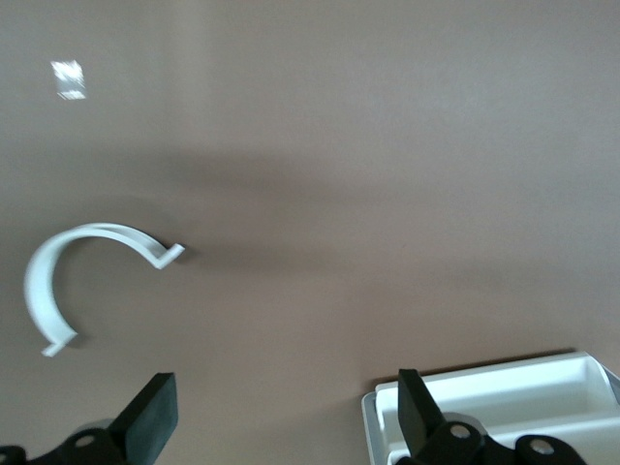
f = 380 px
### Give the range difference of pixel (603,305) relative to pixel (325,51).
The gap is 3.0 in.

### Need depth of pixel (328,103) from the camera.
Estimated at 14.4 in.

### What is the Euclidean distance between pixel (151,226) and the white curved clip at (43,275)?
~5.3 in

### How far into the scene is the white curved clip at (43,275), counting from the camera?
About 16.0 in from the camera.

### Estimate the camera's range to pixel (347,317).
It's 17.0 in away.

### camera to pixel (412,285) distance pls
Close to 16.5 in.

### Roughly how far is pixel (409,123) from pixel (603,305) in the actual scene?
Looks like 12.2 in.

